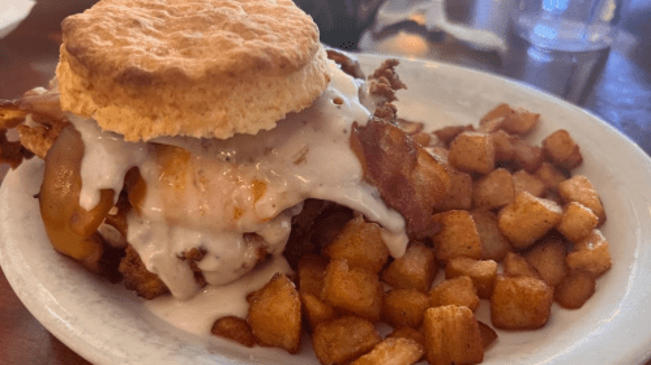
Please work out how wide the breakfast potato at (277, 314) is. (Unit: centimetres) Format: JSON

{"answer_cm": 1.6}

